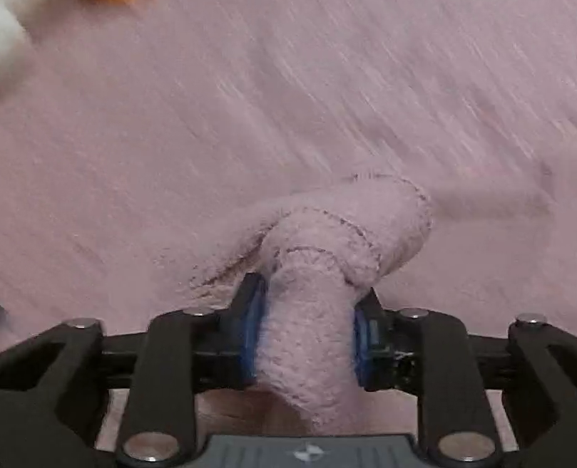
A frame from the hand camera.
the spot at pixel <490, 92> distance from viewpoint:
33.2 cm
lens-to-spot at pixel <350, 102> distance:
35.6 cm
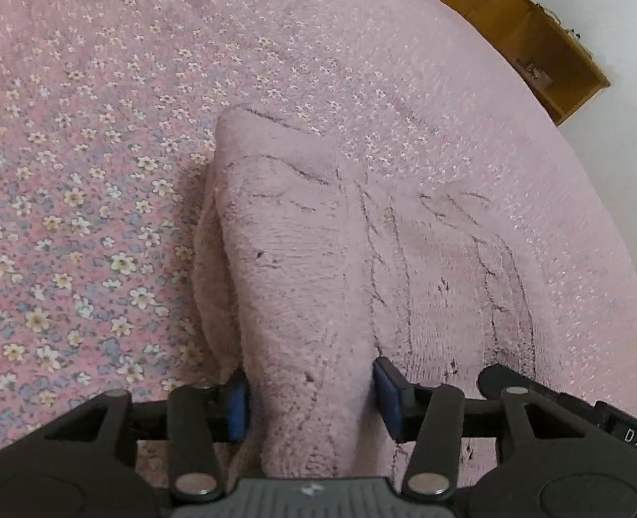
the spot at pixel <288, 504> distance from viewpoint:
5.4 cm
lens-to-spot at pixel <12, 257> distance:
13.4 cm
